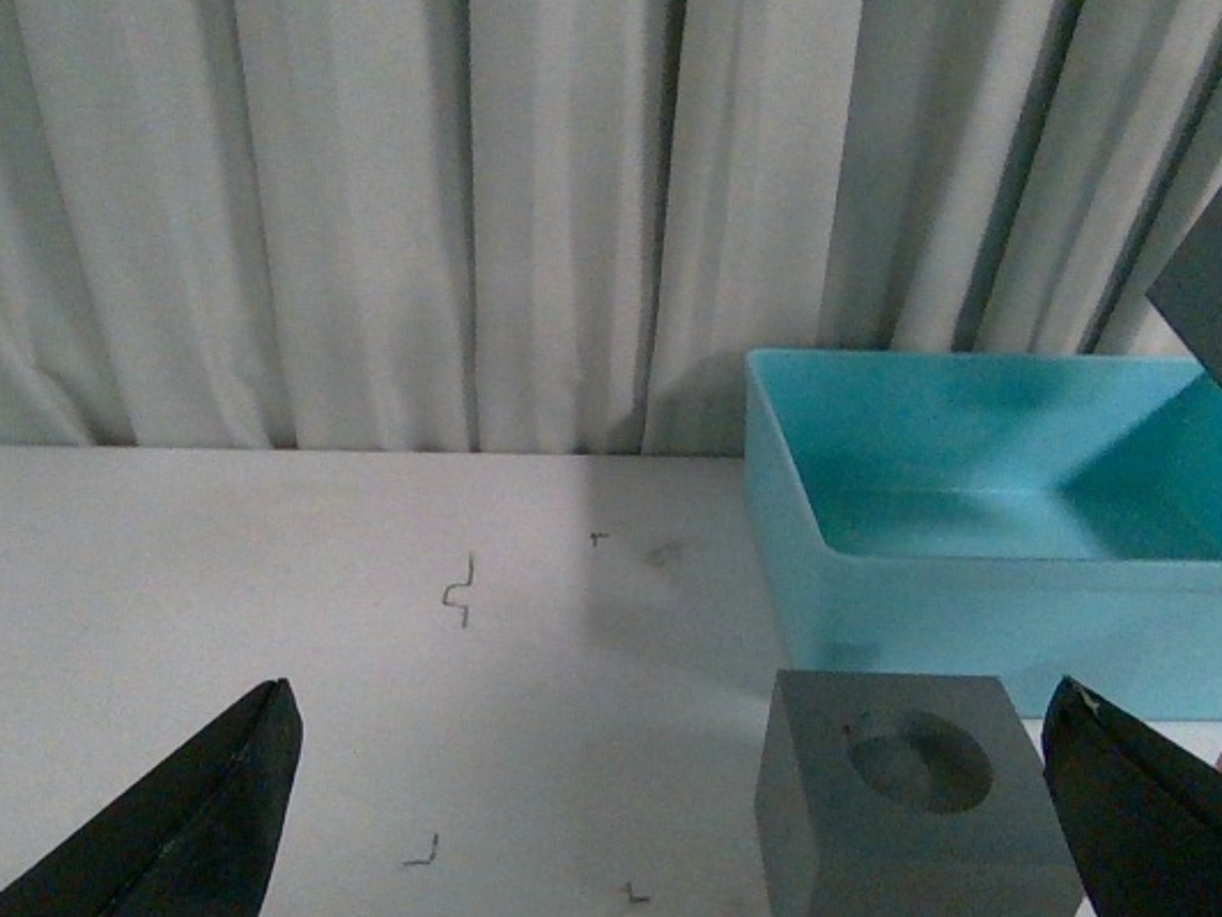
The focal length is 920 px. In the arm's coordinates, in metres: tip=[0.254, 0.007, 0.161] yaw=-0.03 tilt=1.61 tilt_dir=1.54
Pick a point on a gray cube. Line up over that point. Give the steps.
Gray cube: pixel (919, 872)
Where the gripper would land: below the picture
Error right in the picture ≈ 0.109 m
Error up in the picture ≈ 0.120 m
Picture right, in the arm's axes = (cos(yaw), sin(yaw)) = (cos(-0.03), sin(-0.03)) = (1.000, -0.030)
Picture up, in the arm's axes = (-sin(yaw), cos(yaw)) = (0.030, 1.000)
Move = error right × picture right + error up × picture up = 0.109 × (1.000, -0.030) + 0.120 × (0.030, 1.000) = (0.113, 0.117) m
New position = tip + move = (0.254, 0.007) + (0.113, 0.117) = (0.367, 0.124) m
Distance to move = √(0.113² + 0.117²) = 0.163 m
Lined up already (within 0.02 m)? 0.163 ≥ 0.02, so no
